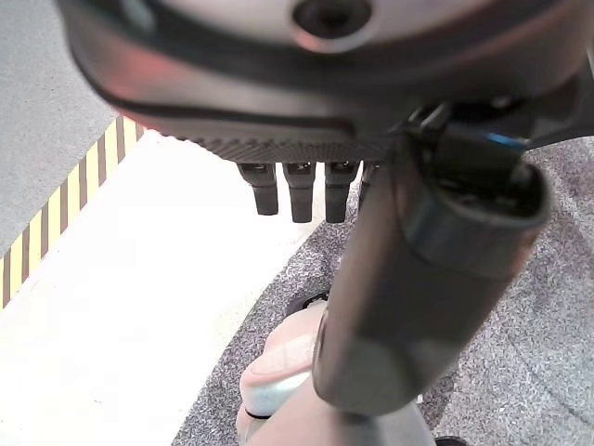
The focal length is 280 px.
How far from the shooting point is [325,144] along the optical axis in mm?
75

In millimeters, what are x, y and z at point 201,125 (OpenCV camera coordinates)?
(-27, -27, 71)

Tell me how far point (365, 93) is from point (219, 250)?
0.511 meters

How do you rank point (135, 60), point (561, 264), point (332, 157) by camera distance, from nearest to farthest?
1. point (135, 60)
2. point (332, 157)
3. point (561, 264)

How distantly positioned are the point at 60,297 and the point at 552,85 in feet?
2.401

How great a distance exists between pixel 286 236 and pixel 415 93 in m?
0.477

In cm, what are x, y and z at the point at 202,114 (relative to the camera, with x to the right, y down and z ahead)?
(-2.5, -2.8, 6.7)

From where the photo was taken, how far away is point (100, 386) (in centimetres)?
50.5

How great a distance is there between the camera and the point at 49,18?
0.683m

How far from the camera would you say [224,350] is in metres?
0.499

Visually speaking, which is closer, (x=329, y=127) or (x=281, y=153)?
(x=329, y=127)

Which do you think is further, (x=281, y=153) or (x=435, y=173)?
(x=281, y=153)

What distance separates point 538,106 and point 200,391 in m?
0.575

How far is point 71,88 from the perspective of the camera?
645 mm

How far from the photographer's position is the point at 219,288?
523 millimetres

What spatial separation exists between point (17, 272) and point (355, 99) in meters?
0.790

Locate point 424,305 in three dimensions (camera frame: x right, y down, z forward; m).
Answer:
(0.032, 0.020, 0.079)

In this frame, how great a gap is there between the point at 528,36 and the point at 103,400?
0.687 m

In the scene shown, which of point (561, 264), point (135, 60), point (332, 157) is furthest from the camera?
point (561, 264)

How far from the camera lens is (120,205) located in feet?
1.869

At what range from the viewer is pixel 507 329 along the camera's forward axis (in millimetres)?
474

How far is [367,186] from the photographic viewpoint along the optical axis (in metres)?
0.132

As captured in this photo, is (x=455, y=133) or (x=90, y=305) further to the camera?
(x=90, y=305)
